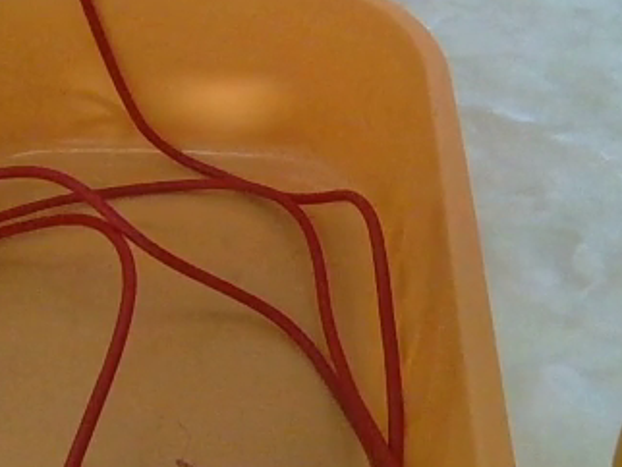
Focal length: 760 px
How far off is the point at (337, 161) from whoever took this picture (cm)? Round it. Write numbers in words. Answer: Twenty-three centimetres.
Where along the depth axis is the point at (613, 153), counting from the camera (cm)? Round it. Write numbers in words. Answer: Twenty-five centimetres.
Does the point at (617, 141) lie farther from the camera than the point at (302, 437)? Answer: Yes.
